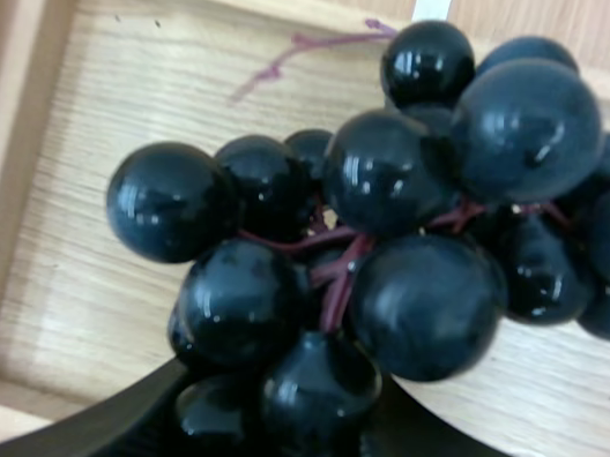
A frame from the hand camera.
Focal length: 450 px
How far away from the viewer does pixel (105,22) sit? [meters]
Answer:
In camera coordinates, pixel (105,22) has a depth of 0.165 meters.
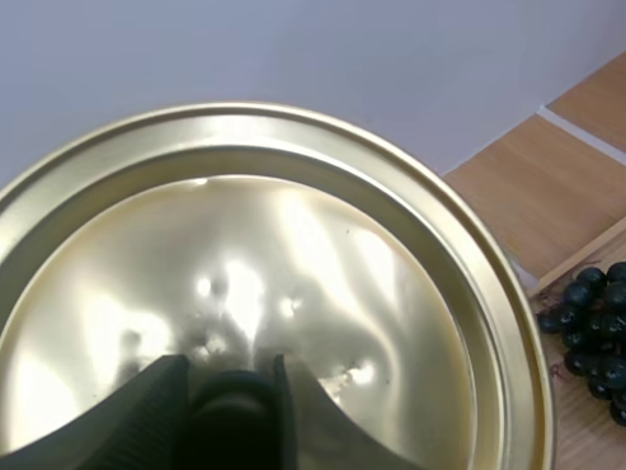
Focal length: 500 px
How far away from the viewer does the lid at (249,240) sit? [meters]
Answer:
In camera coordinates, the lid at (249,240) has a depth of 0.145 meters.
